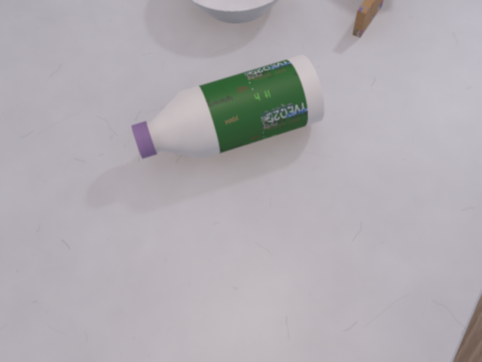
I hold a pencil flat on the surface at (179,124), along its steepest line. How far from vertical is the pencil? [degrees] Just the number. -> 52
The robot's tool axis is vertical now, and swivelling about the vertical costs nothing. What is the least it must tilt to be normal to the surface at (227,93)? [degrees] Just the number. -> 2
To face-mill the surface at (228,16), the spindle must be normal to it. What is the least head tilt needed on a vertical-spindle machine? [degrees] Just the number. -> 60
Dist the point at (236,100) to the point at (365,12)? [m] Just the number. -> 0.175
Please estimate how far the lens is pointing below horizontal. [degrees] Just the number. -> 62
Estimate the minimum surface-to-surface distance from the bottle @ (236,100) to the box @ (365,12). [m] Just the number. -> 0.088
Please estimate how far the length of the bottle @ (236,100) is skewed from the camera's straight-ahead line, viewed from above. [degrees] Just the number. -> 76
